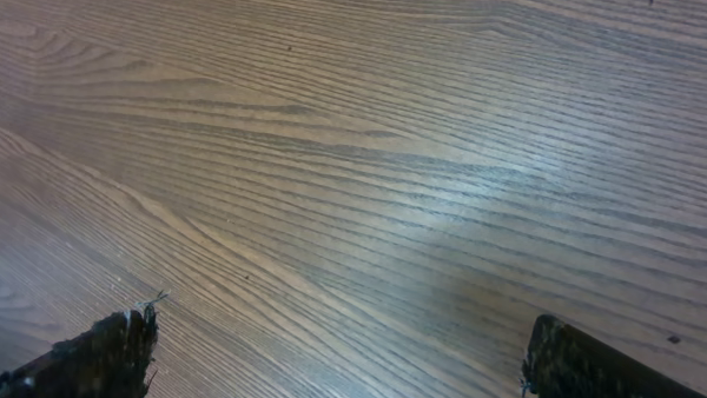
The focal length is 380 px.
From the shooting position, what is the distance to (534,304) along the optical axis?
23.2 centimetres

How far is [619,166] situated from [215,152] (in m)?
0.29

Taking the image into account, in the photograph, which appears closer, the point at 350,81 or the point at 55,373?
the point at 55,373

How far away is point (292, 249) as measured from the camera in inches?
11.47

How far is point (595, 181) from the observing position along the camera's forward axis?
0.730 ft

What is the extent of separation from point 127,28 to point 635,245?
17.86 inches

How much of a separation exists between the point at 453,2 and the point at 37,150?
451 mm

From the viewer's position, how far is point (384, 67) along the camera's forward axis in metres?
0.27

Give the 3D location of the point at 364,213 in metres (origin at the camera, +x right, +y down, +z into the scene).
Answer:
(0.008, 0.010, 0.272)

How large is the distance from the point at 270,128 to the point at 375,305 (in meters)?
0.16

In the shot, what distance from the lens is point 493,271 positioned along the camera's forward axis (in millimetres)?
240

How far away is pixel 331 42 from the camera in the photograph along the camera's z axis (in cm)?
28.7

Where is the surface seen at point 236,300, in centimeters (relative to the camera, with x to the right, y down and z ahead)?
(-9.5, 8.2, 30.8)

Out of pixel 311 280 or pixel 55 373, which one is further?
pixel 311 280

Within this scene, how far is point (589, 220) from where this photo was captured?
223 mm

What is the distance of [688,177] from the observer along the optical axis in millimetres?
208

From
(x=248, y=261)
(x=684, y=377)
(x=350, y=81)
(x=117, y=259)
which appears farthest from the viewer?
(x=117, y=259)

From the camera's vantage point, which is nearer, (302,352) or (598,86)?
(598,86)

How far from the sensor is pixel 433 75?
0.26m

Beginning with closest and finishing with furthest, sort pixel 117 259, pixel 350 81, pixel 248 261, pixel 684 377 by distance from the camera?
1. pixel 684 377
2. pixel 350 81
3. pixel 248 261
4. pixel 117 259

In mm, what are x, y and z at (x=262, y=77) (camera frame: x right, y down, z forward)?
(-75, -100, 308)

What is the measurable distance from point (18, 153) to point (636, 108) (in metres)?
0.58

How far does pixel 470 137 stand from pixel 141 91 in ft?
1.00
